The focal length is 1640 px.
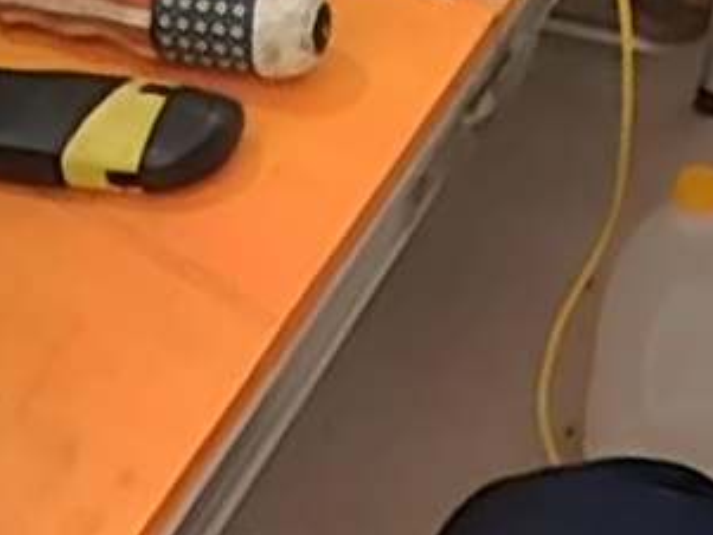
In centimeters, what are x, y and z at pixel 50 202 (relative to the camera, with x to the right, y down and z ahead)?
(-8.9, -1.9, 48.0)

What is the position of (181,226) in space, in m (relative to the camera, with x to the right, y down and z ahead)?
(-0.050, -0.012, 0.474)

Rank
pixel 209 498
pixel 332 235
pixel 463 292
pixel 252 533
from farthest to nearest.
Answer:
pixel 463 292
pixel 252 533
pixel 332 235
pixel 209 498

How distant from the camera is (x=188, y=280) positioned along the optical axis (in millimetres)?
458

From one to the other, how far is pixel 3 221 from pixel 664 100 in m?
0.880

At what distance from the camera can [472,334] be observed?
111.8 cm

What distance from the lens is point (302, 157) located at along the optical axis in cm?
49.5

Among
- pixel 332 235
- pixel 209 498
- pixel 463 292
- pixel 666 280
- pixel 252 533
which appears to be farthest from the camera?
pixel 463 292

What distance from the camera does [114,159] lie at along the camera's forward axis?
18.66 inches

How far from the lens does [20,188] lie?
19.03 inches

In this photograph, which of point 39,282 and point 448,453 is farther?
point 448,453

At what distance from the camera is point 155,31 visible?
501 mm

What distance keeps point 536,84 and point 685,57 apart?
0.391 feet

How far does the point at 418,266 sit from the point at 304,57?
642 mm

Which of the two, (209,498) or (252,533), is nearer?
(209,498)

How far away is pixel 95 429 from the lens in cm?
42.8

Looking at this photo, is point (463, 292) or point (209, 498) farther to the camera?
point (463, 292)

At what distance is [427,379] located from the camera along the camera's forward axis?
109.1 centimetres

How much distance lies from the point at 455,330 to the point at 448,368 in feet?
0.091

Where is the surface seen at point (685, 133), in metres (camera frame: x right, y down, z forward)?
(0.258, -0.105, 1.280)

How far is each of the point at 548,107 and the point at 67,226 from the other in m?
0.789

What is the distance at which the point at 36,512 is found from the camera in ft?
1.355

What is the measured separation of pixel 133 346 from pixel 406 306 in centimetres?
67.1
